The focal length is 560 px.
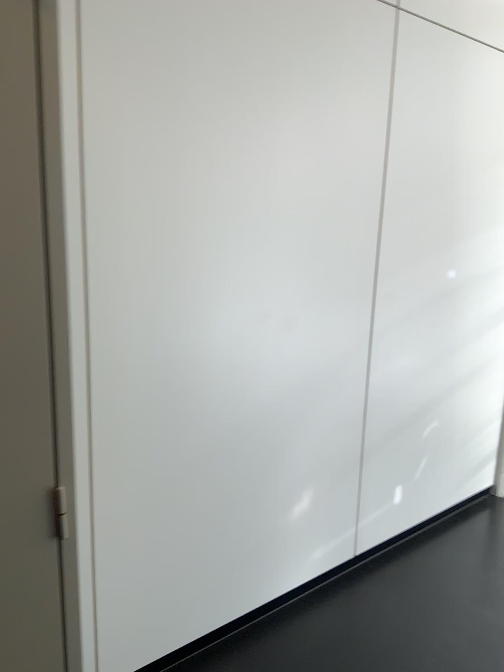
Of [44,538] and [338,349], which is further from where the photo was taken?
[338,349]

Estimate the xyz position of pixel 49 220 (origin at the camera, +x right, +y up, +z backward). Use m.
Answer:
(-0.30, 0.17, -0.81)

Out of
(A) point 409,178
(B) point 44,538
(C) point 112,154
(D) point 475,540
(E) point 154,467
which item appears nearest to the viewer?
(B) point 44,538

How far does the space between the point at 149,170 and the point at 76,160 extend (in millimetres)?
198

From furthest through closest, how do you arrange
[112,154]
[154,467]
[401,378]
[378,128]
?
[401,378] → [378,128] → [154,467] → [112,154]

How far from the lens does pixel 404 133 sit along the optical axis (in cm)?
206

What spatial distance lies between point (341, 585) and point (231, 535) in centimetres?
66

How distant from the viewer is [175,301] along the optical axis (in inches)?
61.7

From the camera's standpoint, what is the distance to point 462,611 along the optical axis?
6.89 ft

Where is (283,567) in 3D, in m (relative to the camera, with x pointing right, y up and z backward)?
(0.11, -0.86, -2.07)

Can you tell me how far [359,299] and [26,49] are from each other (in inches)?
59.5

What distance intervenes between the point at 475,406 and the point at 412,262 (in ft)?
3.07

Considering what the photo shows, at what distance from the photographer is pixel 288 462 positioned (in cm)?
198

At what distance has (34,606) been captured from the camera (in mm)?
907

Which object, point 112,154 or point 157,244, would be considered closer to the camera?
point 112,154

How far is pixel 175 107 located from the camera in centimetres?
146

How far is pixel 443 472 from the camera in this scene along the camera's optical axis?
2.70 metres

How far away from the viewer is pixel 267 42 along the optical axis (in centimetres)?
160

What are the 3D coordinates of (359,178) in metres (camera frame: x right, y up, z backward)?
(0.37, 0.54, -1.95)

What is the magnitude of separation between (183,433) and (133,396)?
0.22 m

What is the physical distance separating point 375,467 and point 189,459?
38.1 inches

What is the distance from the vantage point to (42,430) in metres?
0.86

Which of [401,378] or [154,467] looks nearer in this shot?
[154,467]
